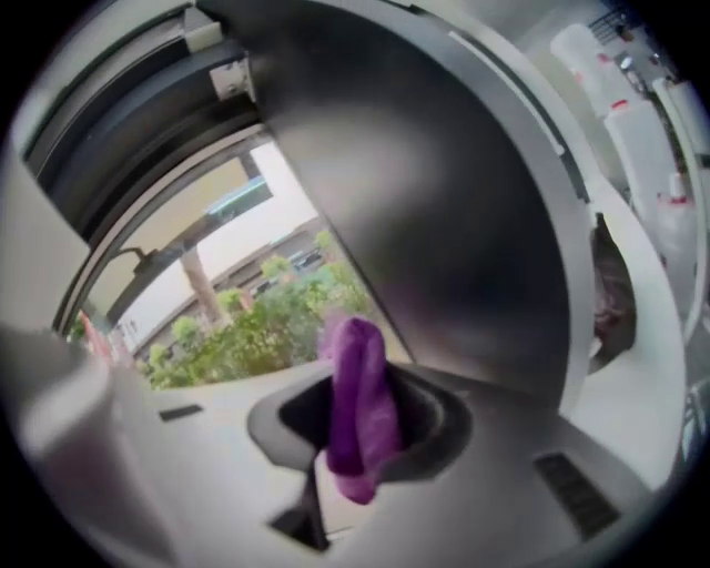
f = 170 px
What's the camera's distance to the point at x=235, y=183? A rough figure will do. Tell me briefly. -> The point at x=235, y=183 lies at roughly 4 inches from the camera.
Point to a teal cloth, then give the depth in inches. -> I can't tell, because I don't see any teal cloth.
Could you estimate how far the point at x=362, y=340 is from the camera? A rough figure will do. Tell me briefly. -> The estimated depth of the point at x=362, y=340 from the camera is 4 inches.
